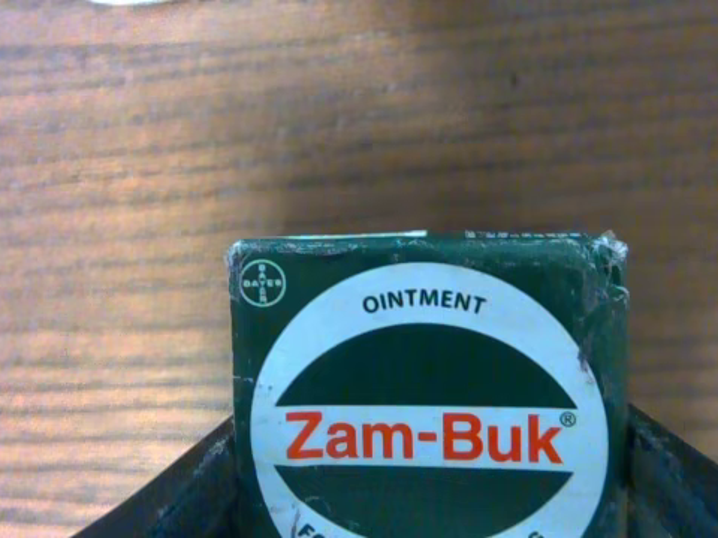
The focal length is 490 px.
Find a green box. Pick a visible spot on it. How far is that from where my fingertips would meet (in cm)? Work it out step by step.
Where the fingertips would meet: pixel (414, 444), depth ≈ 9.5 cm
Green box: pixel (431, 344), depth ≈ 7.1 cm
Ahead = object depth − fingertip depth = 7.1 − 9.5 = -2.4 cm
Right of the fingertips ≈ 0.2 cm
Down from the fingertips ≈ -2.4 cm
Straight-line distance = √(ahead² + right² + down²) = √((-2.4)² + 0.2² + (-2.4)²) = 3.4 cm
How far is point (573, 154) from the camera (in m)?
0.096
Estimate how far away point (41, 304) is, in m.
0.106
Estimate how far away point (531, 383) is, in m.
0.070
